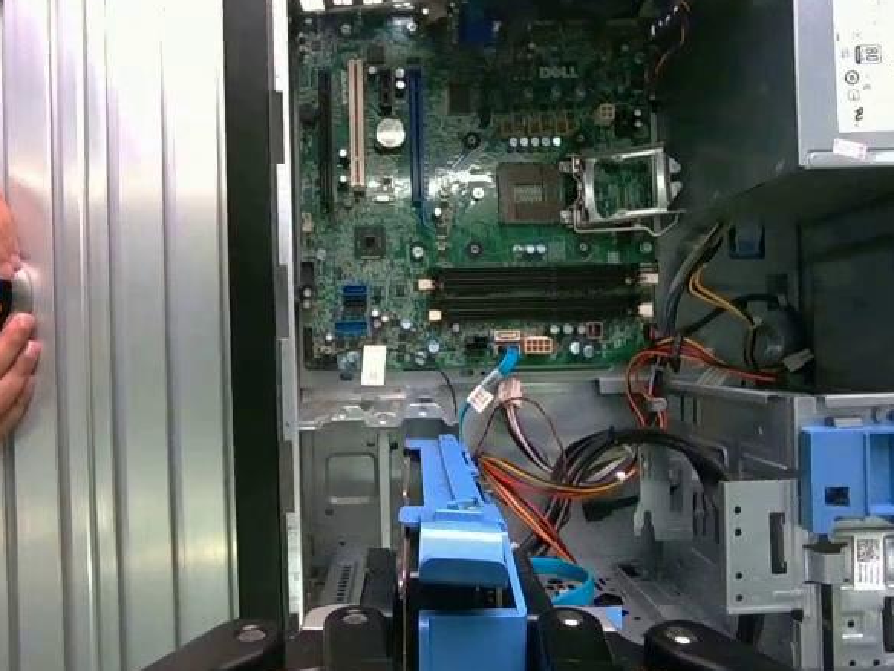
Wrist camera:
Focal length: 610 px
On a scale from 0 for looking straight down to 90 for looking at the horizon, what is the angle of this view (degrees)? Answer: 3
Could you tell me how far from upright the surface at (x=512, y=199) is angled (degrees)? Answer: 85
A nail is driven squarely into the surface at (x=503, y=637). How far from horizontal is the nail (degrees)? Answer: 79
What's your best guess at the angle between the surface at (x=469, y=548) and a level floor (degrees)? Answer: 78
